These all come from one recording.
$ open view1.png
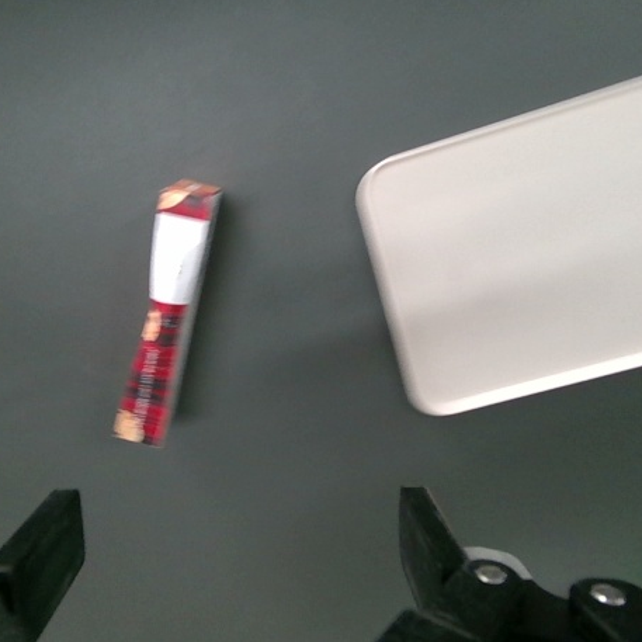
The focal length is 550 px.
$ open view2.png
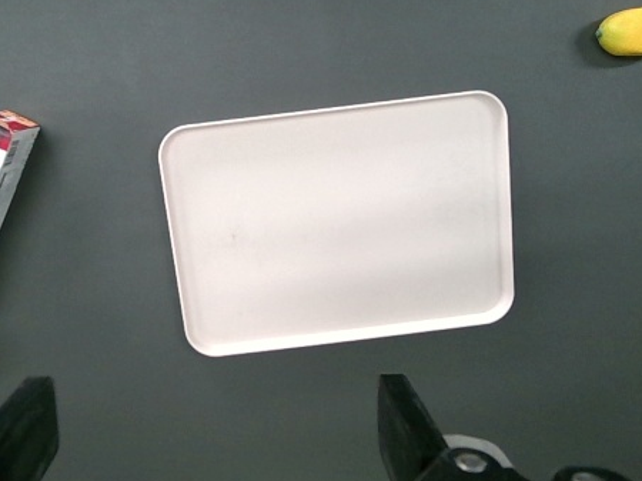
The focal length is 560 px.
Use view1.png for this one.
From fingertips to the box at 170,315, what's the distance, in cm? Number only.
27.5
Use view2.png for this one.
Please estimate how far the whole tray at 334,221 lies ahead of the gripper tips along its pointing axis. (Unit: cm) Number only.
39.5
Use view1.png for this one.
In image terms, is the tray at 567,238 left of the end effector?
no
